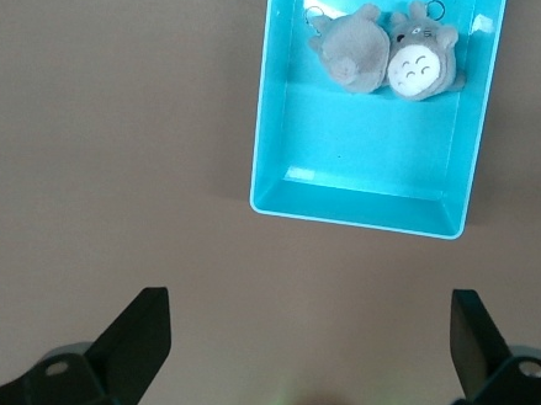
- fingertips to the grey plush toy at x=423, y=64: 10.1 cm to the right, 11.0 cm up, 37.2 cm forward.
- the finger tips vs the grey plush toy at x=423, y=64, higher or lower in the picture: Lower.
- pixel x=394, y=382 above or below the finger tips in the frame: Below.
